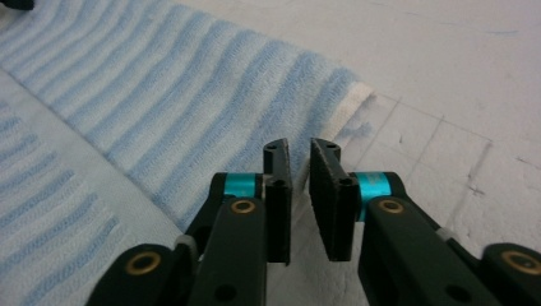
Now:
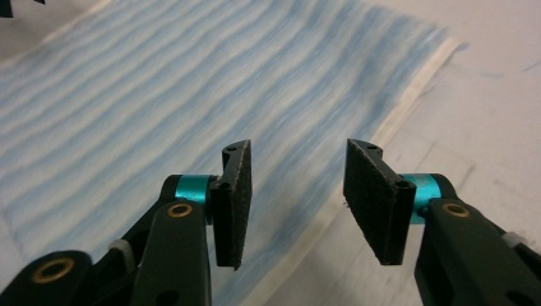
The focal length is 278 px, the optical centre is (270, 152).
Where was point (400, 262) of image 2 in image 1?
on the gripper
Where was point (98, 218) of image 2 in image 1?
[60, 240]
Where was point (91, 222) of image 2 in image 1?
[51, 245]
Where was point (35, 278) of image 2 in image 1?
on the gripper
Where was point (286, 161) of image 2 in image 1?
hidden
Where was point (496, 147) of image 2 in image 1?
[517, 117]
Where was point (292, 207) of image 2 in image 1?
hidden
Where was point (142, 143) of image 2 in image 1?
[106, 148]
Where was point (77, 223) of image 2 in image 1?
[35, 248]
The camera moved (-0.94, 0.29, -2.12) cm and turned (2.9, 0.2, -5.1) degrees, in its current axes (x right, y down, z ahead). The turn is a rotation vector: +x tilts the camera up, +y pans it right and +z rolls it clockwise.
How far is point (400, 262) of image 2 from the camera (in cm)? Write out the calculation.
Match in image 1: it moves with the camera, so can't triangulate
Depth ≈ 7.5 cm
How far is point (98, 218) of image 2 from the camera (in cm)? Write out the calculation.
Match in image 1: (60, 240)
Lens distortion: small
Without the rotation = (60, 240) rotated by (-2.9, -0.2, 5.1) degrees = (47, 236)
Parallax in x = 47 - 98 = -51 px
Pixels from centre = 47 - 270 = -223 px
Depth = (focal length × move right - pixels from centre × move ahead) / parallax = (278 × (-0.94) - (-223) × (-2.12)) / (-51) = (-261.32 - 472.76) / (-51) = -734.08 / (-51) = 14.4 cm
